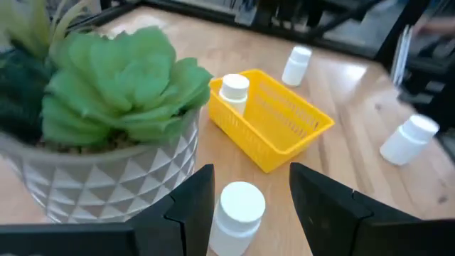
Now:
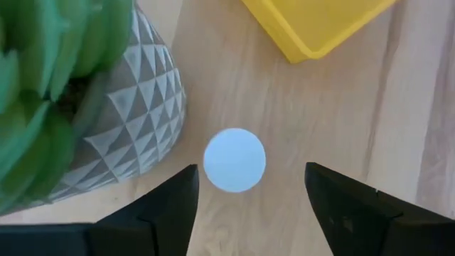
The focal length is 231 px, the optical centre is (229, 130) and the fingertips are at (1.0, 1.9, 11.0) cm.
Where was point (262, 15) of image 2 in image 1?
[244, 141]
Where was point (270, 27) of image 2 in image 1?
[250, 148]
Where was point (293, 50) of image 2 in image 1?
[267, 158]
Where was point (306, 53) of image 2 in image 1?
[277, 152]
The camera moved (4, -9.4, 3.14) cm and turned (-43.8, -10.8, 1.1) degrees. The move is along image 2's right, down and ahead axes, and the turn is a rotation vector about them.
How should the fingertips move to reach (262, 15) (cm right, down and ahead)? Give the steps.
In image 1: (244, 141)
Lens distortion: small
Without the rotation = (244, 141) rotated by (43.8, 10.8, -1.1) degrees = (302, -77)
Parallax in y = -77 − 15 = -92 px
Pixels from centre = -77 − 130 = -207 px
Depth = (focal length × move down − pixels from centre × move ahead) / parallax = (231 × (-9.4) − (-207) × 3.14) / (-92) = (-2171.4 − (-649.98)) / (-92) = -1521.42 / (-92) = 16.5 cm
Right of the camera = (x − centre x) × depth / focal length = (262 − 229) × 16.5 / 231 = 2.4 cm
Down from the camera = (y − centre y) × depth / focal length = (15 − 130) × 16.5 / 231 = -8.2 cm
Offset = (right, down, depth) − fingertips = (2.4, -8.2, 16.5) − (1.0, 1.9, 11.0) = (1.4, -10.1, 5.5) cm
If I closed now, would that point be between the fingertips? no
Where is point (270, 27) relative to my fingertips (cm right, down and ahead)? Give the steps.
In image 1: (250, 148)
Lens distortion: small
Without the rotation = (250, 148) rotated by (43.8, 10.8, -1.1) degrees = (309, -65)
Parallax in y = -65 − 27 = -92 px
Pixels from centre = -65 − 130 = -195 px
Depth = (focal length × move down − pixels from centre × move ahead) / parallax = (231 × (-9.4) − (-195) × 3.14) / (-92) = (-2171.4 − (-612.3)) / (-92) = -1559.1 / (-92) = 16.9 cm
Right of the camera = (x − centre x) × depth / focal length = (270 − 229) × 16.9 / 231 = 3.0 cm
Down from the camera = (y − centre y) × depth / focal length = (27 − 130) × 16.9 / 231 = -7.5 cm
Offset = (right, down, depth) − fingertips = (3.0, -7.5, 16.9) − (1.0, 1.9, 11.0) = (2.0, -9.4, 5.9) cm
If I closed now, would that point be between the fingertips? no
